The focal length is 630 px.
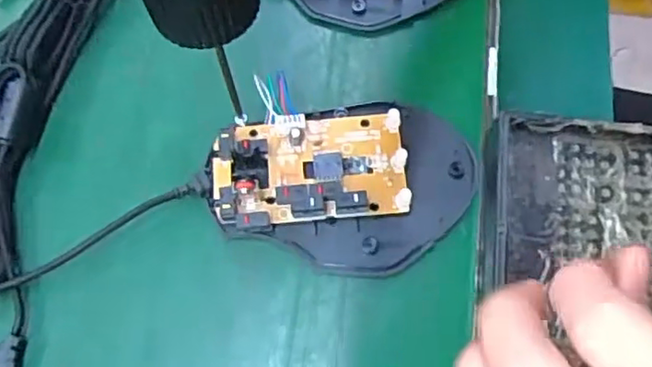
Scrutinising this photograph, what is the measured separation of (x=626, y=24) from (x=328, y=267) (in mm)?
1070

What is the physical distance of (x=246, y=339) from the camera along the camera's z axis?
0.249 meters

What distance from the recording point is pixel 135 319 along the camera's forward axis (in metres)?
0.256

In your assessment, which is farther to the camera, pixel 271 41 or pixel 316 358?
pixel 271 41

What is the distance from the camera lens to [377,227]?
0.260 metres

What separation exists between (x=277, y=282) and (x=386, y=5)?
140mm

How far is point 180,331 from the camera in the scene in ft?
0.831

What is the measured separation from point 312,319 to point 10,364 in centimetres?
11.6

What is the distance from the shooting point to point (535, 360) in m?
0.153

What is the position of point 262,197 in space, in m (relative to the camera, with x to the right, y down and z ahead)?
(-0.026, 0.006, 0.261)

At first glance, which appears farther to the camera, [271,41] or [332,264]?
[271,41]

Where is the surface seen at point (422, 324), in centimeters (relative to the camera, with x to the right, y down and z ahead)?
(3.9, 5.7, 25.7)

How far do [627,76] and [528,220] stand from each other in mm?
994

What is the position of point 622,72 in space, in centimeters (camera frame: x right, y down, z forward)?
(52.4, -19.6, 111.6)

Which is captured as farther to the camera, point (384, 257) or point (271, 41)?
point (271, 41)

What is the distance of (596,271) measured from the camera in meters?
0.168

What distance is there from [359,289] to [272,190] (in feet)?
0.176

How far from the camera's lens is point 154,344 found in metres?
0.252

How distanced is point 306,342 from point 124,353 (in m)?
0.072

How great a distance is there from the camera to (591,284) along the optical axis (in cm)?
16.3

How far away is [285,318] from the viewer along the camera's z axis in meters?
0.251
